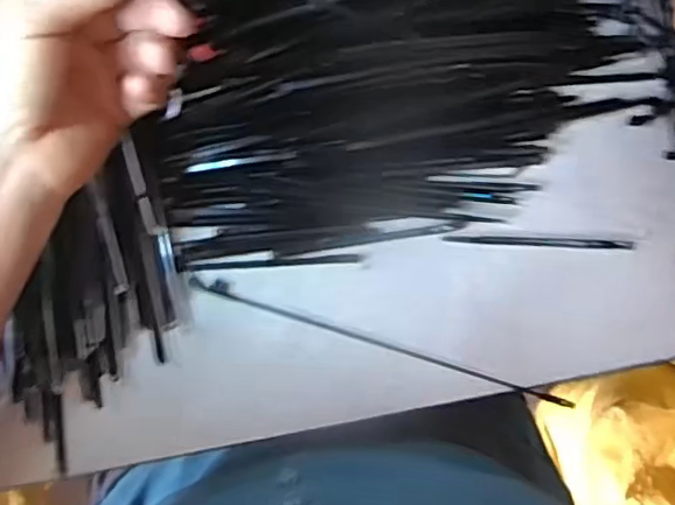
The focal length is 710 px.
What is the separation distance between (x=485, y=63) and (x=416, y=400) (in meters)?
0.176

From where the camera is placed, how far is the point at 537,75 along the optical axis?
1.201 ft

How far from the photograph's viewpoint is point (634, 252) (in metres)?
0.366

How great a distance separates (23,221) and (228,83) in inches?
5.09

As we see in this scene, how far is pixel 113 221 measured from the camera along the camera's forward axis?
13.45 inches

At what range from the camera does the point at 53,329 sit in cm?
34.5

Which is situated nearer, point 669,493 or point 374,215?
point 374,215

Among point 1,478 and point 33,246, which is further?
point 1,478

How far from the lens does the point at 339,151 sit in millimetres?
357

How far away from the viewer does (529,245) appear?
365 mm

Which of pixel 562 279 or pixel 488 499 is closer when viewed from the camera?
pixel 488 499

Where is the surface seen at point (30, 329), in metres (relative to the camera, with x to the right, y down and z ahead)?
(-0.148, 0.037, 0.344)

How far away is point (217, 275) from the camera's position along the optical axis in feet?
1.163

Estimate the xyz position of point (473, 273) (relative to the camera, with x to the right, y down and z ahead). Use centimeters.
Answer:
(6.9, 1.1, 36.2)

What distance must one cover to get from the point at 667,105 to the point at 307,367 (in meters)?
0.230

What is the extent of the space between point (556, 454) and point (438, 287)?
2.604 ft

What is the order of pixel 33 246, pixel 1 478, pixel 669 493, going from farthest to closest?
pixel 669 493 → pixel 1 478 → pixel 33 246

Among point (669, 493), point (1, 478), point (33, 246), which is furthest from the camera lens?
point (669, 493)

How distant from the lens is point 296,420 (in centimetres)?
35.8

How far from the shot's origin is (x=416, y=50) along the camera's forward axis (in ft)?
1.194

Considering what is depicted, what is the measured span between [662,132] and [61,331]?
32.0 cm

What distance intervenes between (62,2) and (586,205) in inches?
10.28

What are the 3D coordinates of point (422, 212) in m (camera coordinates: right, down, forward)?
(0.044, -0.020, 0.365)
